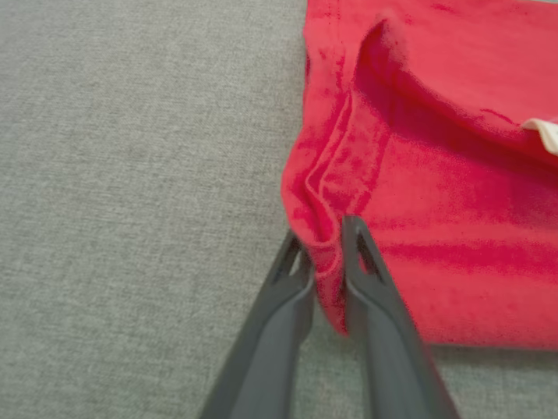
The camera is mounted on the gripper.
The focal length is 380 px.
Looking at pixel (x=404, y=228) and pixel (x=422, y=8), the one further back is pixel (x=422, y=8).
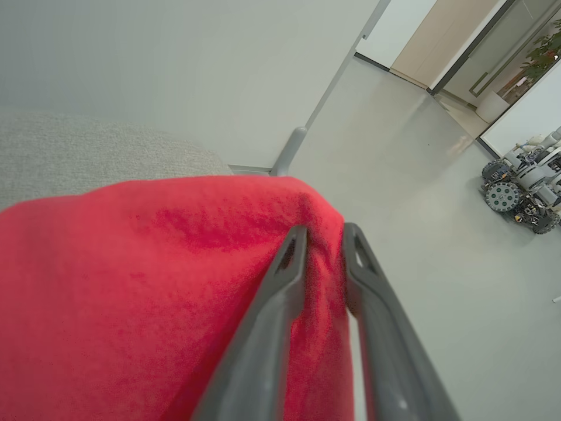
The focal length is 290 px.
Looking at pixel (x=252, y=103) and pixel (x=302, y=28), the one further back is pixel (x=252, y=103).
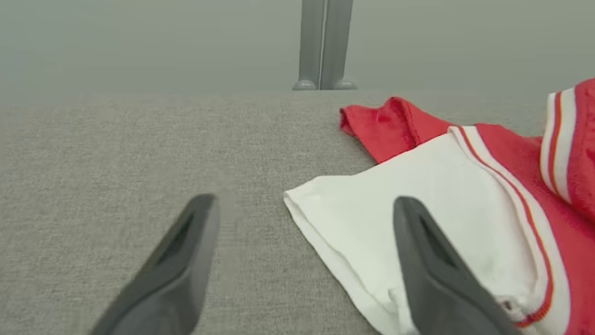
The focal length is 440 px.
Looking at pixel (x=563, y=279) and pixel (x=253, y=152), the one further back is pixel (x=253, y=152).
